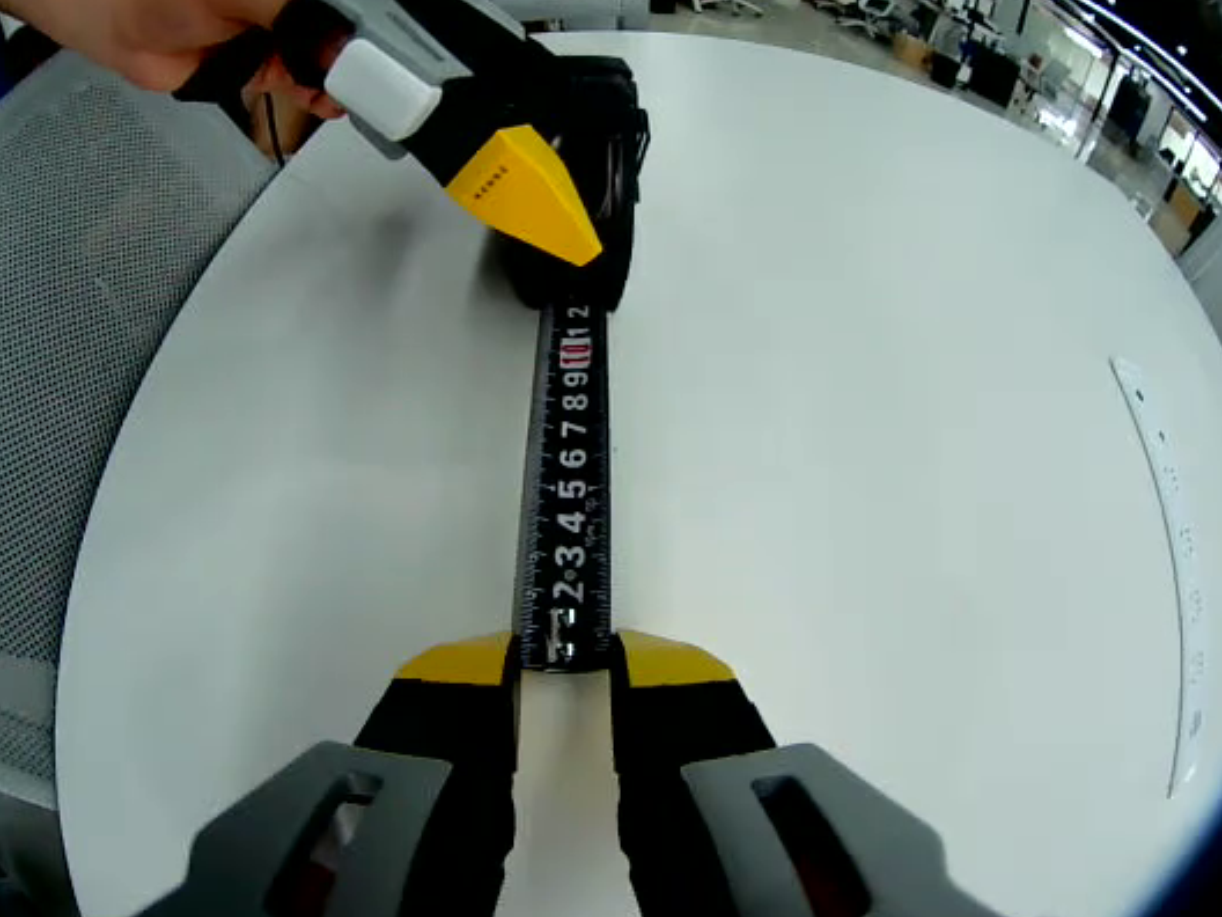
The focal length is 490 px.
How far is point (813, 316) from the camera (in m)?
0.180
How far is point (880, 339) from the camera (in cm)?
17.1
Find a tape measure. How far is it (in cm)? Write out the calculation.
Pixel: (565, 489)
Edge pixels: (524, 485), (607, 485)
Apparent span = 607 - 524 = 83 px
True span ~ 2.2 cm
Distance from the camera = focal length * true span / apparent span = 490 * 2.2 / 83 = 13.0 cm
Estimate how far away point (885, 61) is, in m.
2.554
